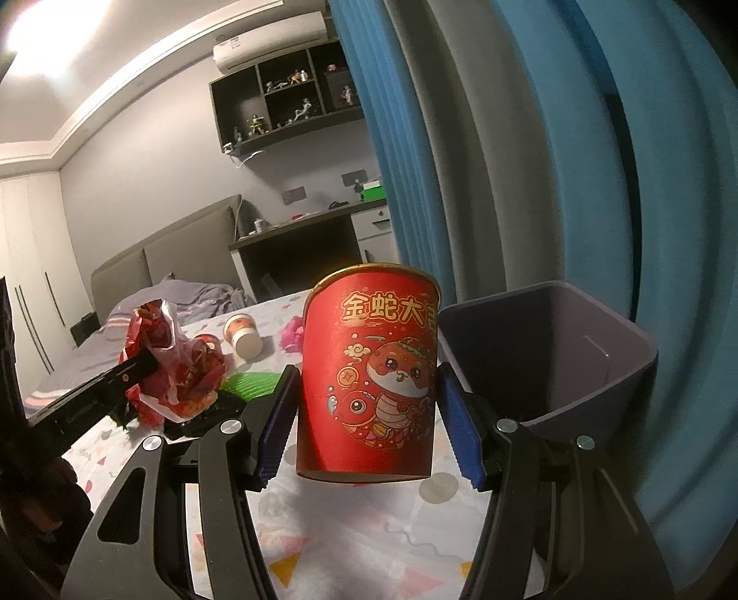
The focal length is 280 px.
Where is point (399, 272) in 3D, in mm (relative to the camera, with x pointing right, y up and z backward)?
(13, 12, -112)

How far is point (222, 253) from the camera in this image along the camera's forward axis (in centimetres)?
173.5

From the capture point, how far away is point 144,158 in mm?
1650

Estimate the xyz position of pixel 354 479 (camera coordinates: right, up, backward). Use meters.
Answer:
(-0.005, -0.067, -0.094)

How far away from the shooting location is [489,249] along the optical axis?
49.6 centimetres

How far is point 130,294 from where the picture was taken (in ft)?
6.00

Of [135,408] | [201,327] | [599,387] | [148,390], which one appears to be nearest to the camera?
[148,390]

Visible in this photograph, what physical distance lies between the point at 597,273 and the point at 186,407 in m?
0.45

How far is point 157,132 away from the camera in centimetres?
158.5

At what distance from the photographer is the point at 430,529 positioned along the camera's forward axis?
0.16 meters

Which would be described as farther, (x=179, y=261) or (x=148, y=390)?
(x=179, y=261)

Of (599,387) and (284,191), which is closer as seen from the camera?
(599,387)

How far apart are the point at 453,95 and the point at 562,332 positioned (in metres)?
0.44

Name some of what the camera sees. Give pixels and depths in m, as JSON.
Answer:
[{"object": "grey bin", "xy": [552, 350], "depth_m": 0.390}, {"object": "wrapper", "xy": [174, 364], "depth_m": 0.159}, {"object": "upright red paper cup", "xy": [369, 369], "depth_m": 0.094}]

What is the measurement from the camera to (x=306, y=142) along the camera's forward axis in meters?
1.79

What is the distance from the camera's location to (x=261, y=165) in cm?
181.8

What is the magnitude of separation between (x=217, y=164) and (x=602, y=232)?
228.2 cm
